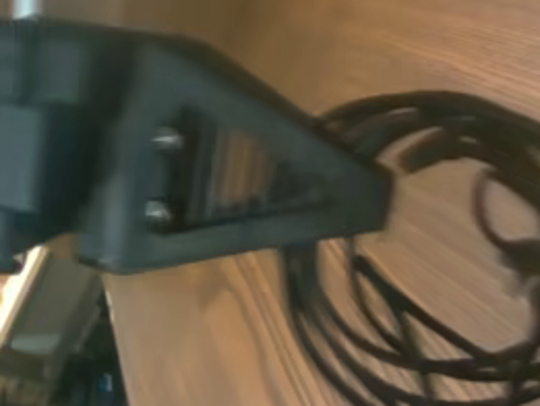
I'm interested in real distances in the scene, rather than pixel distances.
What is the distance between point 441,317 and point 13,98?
269mm

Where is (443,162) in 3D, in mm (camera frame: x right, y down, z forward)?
(102, -24, 409)

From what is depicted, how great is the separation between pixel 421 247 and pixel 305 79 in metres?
0.26

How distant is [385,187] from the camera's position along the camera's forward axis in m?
0.18

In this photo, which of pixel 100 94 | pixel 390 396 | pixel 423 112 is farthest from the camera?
pixel 423 112

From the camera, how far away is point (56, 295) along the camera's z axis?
7.310 feet

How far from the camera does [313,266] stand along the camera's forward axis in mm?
483

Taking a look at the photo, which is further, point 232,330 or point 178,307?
point 178,307

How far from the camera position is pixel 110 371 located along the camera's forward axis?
223.9 cm

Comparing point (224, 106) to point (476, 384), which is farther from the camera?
point (476, 384)

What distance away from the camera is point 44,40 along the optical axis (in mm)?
154

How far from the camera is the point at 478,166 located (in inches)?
15.07

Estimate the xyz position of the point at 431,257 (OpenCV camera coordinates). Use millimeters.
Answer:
(89, 31, 386)

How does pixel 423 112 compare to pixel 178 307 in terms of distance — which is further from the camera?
pixel 178 307

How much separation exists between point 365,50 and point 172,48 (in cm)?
38.6

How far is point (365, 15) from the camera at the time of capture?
0.56 meters

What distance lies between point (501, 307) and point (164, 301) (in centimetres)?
42.4

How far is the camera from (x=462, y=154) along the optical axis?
398 millimetres

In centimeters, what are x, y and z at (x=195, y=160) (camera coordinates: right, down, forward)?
(-2.1, -1.2, 18.3)

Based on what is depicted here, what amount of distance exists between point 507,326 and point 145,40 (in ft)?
0.76

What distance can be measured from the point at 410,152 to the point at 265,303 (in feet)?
0.54

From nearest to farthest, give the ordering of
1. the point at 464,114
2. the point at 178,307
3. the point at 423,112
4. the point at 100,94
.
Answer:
1. the point at 100,94
2. the point at 464,114
3. the point at 423,112
4. the point at 178,307

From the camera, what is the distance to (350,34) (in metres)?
0.57
